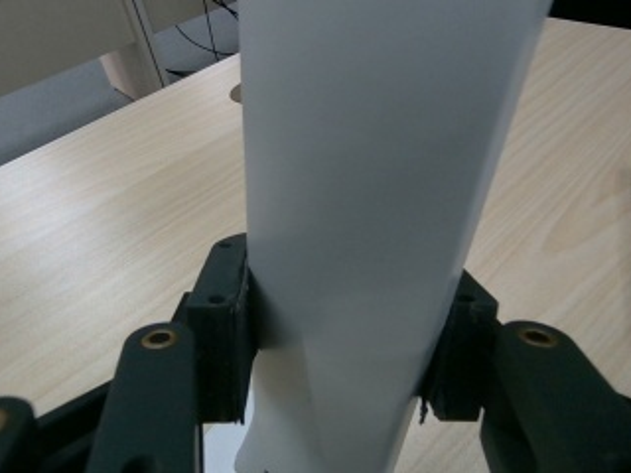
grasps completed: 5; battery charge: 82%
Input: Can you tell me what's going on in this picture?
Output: A black two-fingered gripper is holding a smooth, pale grey-white object above a light wood-grain table.
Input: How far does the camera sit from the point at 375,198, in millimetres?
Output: 61 mm
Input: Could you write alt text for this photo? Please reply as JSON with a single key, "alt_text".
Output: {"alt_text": "Close-up of a smooth whitish object held between two black gripper jaws over a pale wooden tabletop."}
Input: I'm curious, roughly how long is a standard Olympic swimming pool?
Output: An Olympic swimming pool is 50 metres long.
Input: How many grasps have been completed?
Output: 5 grasps
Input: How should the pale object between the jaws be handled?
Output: Grip it evenly on both sides with gentle pressure, so its smooth surface doesn't slip or get marked.
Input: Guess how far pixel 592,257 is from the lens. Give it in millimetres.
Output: 211 mm
